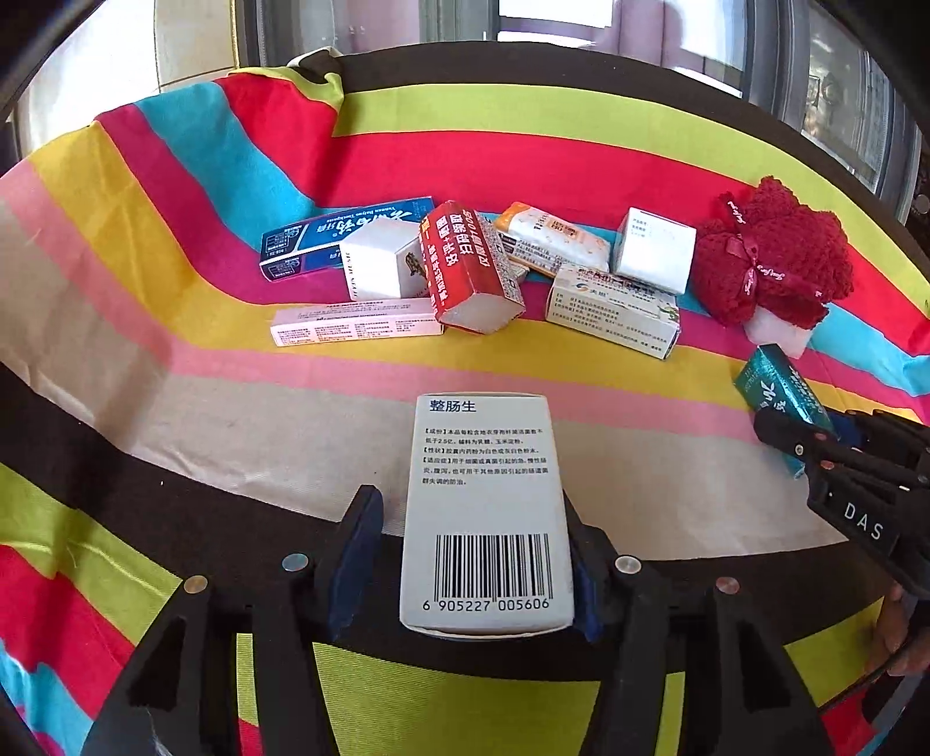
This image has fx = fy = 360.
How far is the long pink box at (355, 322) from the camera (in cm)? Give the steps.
True size ≈ 2.1 cm
Edges: (354, 301), (357, 340)
Apparent size = √((357 − 354)² + (340 − 301)²) = 39 px
Distance from the camera = focal length × true size / apparent size = 360 × 2.1 / 39 = 19.4 cm
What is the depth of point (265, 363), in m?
0.177
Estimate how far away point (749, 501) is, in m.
0.122
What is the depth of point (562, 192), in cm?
23.0
